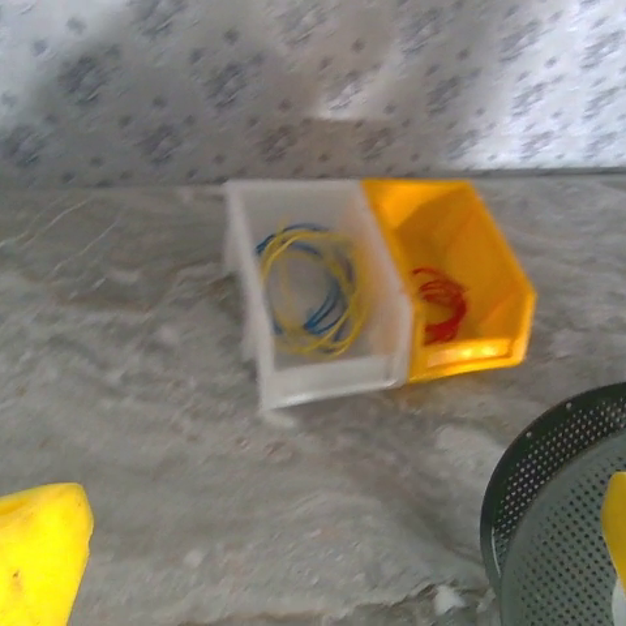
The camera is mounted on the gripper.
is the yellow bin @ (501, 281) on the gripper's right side yes
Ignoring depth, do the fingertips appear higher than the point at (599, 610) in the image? yes
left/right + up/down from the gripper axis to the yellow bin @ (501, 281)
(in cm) right 14.6 cm and down 10.2 cm
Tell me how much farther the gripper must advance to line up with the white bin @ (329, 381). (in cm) 26.1 cm
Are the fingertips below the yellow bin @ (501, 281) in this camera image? yes
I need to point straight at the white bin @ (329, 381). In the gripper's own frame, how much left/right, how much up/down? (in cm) left 0.9 cm and down 14.3 cm
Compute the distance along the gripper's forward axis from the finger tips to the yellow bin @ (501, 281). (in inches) 14.4 in
